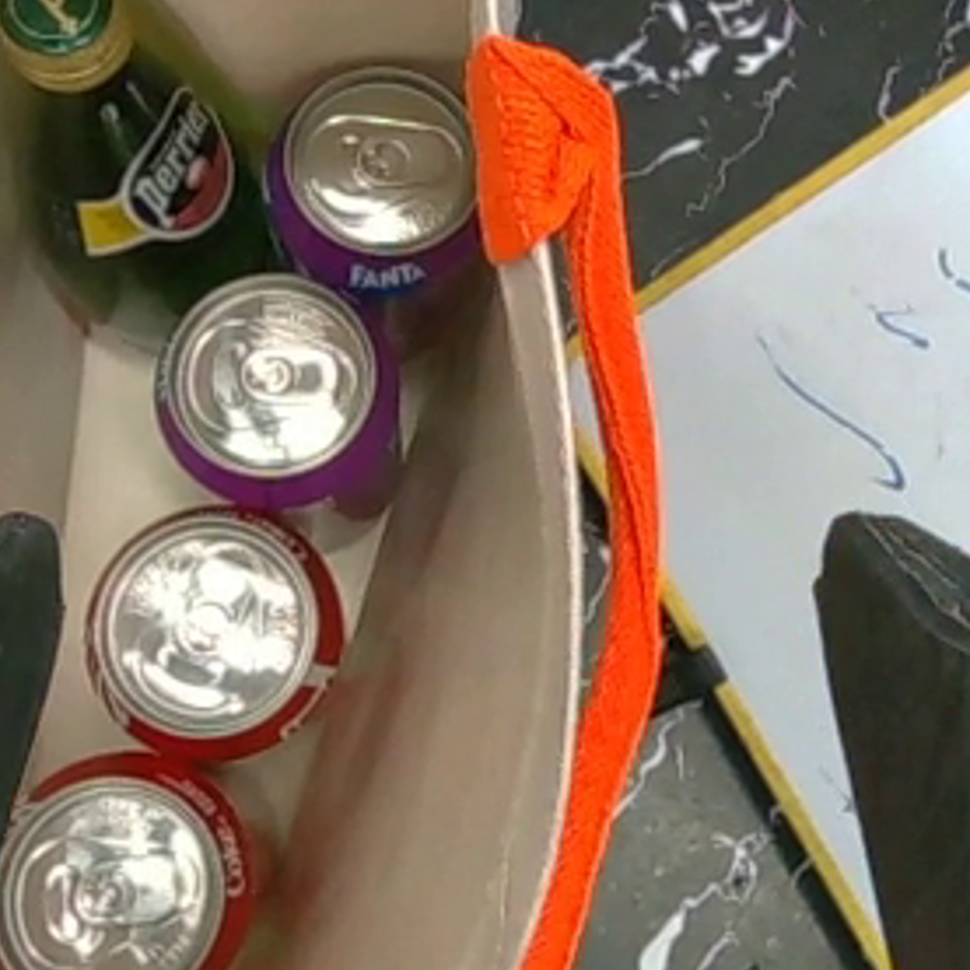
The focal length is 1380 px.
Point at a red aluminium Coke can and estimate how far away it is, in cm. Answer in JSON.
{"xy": [131, 877], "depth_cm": 32.5}
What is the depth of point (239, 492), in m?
0.358
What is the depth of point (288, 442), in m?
0.356
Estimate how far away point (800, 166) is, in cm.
51.2
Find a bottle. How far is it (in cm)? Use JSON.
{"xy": [145, 197], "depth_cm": 35.7}
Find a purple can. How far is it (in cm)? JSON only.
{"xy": [278, 386], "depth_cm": 35.6}
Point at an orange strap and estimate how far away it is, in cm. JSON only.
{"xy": [551, 159], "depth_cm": 22.6}
